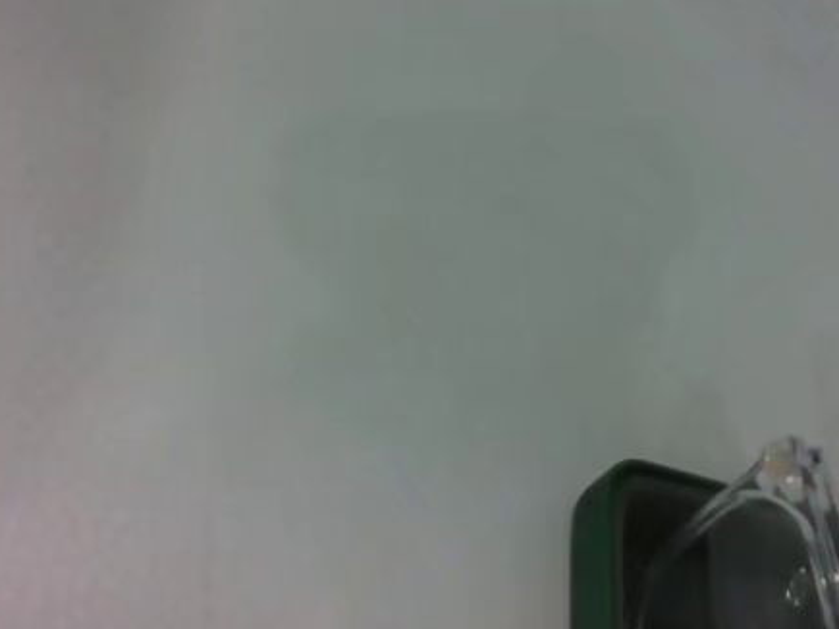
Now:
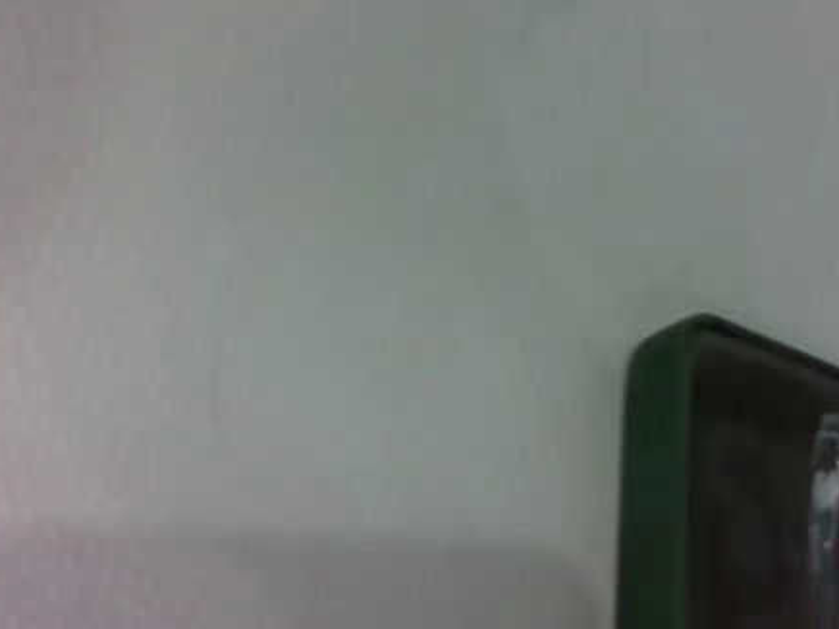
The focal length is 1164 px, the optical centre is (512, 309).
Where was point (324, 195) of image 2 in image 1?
[306, 416]
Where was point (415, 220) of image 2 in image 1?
[390, 430]
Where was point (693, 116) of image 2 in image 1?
[667, 316]
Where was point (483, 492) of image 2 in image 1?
out of view
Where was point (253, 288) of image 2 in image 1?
[239, 499]
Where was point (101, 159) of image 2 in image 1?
[110, 403]
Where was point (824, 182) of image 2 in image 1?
[811, 363]
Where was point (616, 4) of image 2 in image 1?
[585, 228]
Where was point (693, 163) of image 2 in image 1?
[668, 357]
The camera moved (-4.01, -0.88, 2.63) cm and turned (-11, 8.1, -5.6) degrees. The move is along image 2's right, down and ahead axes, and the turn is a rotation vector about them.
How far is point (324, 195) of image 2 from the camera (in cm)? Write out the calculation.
Match in image 1: (306, 416)
Lens distortion: small
Without the rotation = (306, 416) rotated by (11, -8.1, 5.6) degrees = (131, 162)
Disparity in x = 131 - 324 = -193 px
Pixels from centre = 131 - 512 = -381 px
Depth = (focal length * move right - pixels from centre * move ahead) / disparity = (1164 * (-4.01) - (-381) * 2.63) / (-193) = (-4667.64 - (-1002.03)) / (-193) = -3665.61 / (-193) = 19.0 cm
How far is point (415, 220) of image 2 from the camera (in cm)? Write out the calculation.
Match in image 1: (390, 430)
Lens distortion: small
Without the rotation = (390, 430) rotated by (11, -8.1, 5.6) degrees = (219, 185)
Disparity in x = 219 - 415 = -196 px
Pixels from centre = 219 - 512 = -293 px
Depth = (focal length * move right - pixels from centre * move ahead) / disparity = (1164 * (-4.01) - (-293) * 2.63) / (-196) = (-4667.64 - (-770.59)) / (-196) = -3897.05 / (-196) = 19.9 cm
